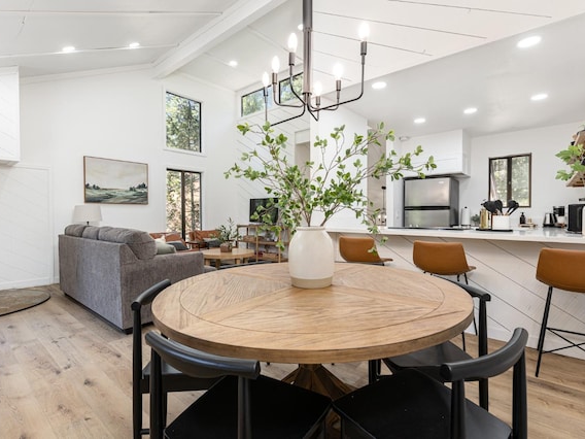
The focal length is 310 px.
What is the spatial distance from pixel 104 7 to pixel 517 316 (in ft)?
16.8

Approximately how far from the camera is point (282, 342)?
815 millimetres

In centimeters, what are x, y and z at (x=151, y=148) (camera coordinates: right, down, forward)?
(-282, -142, 636)

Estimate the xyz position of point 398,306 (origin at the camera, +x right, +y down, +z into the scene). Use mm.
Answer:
(369, 304, 1089)

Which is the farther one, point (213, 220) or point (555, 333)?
point (213, 220)

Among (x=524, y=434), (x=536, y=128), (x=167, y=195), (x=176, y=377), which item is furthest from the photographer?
(x=167, y=195)

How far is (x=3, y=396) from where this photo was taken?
1.91 metres

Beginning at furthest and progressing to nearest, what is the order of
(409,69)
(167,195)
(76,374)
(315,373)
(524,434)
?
(167,195)
(409,69)
(76,374)
(315,373)
(524,434)

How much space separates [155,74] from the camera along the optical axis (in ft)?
20.7

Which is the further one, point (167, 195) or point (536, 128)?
point (167, 195)

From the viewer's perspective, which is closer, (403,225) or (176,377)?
(176,377)

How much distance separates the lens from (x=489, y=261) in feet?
8.87

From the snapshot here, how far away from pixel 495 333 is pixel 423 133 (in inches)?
136

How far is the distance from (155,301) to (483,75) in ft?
10.9

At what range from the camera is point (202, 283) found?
1.46 metres

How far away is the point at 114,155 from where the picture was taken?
19.1ft

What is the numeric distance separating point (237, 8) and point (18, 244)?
4.73m

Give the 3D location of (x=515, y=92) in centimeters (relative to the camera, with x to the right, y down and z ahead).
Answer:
(238, -136, 331)

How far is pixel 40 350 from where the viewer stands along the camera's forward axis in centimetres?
254

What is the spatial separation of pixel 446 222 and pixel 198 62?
564cm

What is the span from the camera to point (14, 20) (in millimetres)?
3173

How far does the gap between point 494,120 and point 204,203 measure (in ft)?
18.9

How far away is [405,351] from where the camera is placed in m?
0.82
